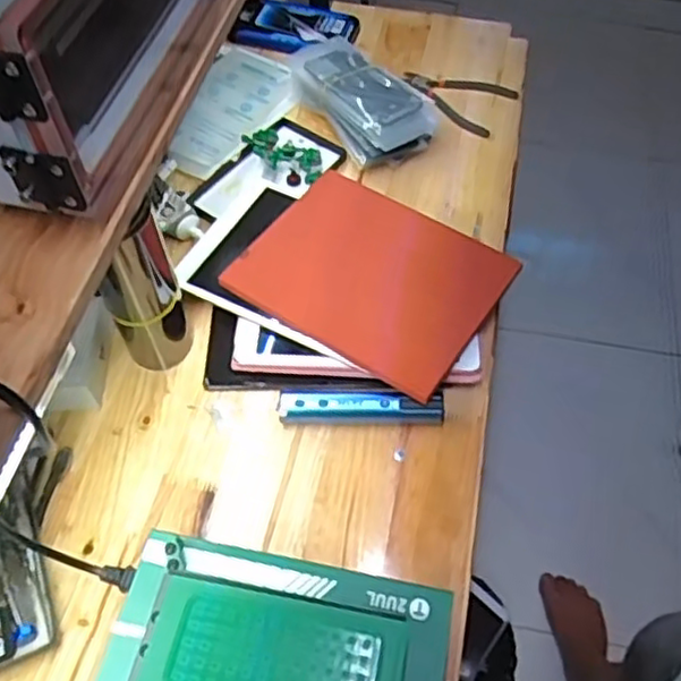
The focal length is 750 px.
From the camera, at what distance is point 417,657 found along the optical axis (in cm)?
51.8

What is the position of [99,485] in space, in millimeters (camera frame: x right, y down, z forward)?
(-213, 127, 685)

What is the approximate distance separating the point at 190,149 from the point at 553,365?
893 millimetres

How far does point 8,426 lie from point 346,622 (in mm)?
244

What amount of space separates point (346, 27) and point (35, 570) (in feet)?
2.34

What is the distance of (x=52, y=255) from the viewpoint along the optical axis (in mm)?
446

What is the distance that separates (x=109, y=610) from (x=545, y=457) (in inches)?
37.77

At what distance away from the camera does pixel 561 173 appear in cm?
217.2

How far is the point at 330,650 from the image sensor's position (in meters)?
0.49

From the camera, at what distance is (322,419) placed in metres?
0.70

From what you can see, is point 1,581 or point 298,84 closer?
point 1,581

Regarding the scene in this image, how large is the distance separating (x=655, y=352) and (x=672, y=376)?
62mm

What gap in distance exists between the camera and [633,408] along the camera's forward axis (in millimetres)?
1416

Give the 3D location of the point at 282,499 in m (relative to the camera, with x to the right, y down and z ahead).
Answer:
(-0.051, 0.140, 0.683)

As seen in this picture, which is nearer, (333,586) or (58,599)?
(333,586)

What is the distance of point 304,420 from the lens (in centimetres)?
70.0

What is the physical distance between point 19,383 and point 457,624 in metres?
0.41

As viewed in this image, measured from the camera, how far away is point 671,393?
1.41 m

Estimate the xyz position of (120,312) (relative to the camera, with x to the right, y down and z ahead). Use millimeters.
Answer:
(-195, -26, 675)

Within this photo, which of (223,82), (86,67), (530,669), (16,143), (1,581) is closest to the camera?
(16,143)

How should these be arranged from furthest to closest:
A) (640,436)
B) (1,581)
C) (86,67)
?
(640,436)
(1,581)
(86,67)

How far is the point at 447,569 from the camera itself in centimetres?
63.9

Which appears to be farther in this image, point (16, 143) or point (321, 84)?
point (321, 84)
